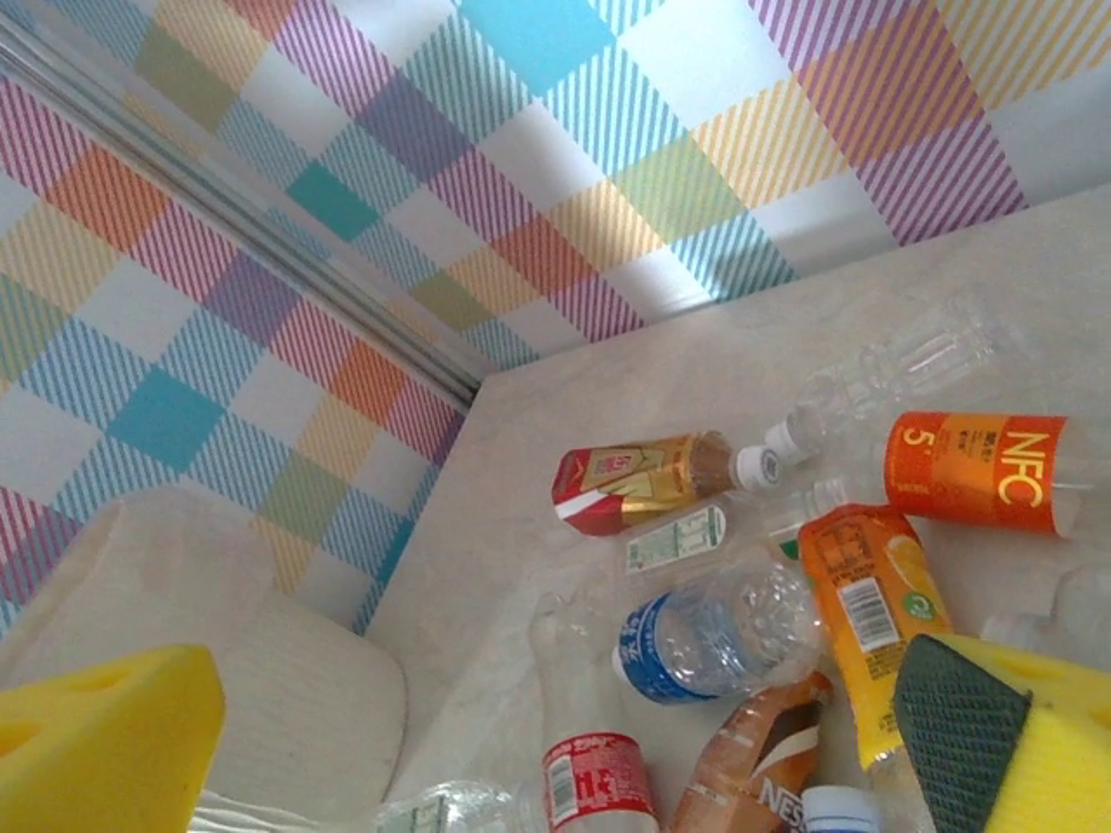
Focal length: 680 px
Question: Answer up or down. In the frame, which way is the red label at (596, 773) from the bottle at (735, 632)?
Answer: down

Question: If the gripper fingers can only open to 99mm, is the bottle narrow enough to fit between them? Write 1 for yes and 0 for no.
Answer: 1

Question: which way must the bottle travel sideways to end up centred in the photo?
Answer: left

